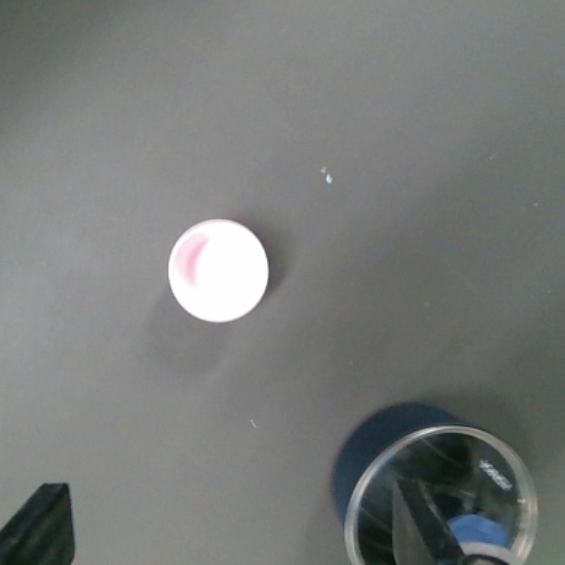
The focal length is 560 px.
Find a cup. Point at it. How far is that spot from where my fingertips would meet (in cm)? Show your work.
Where the fingertips would meet: at (235, 519), depth ≈ 16.4 cm
Cup: at (220, 272), depth ≈ 48.3 cm
Ahead = object depth − fingertip depth = 48.3 − 16.4 = 31.9 cm
Right of the fingertips ≈ -3.3 cm
Down from the fingertips ≈ -9.2 cm
Straight-line distance = √(ahead² + right² + down²) = √(31.9² + (-3.3)² + (-9.2)²) = 33.4 cm
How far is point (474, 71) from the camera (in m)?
0.526
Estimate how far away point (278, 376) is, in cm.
53.3
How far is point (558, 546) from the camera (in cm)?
59.6
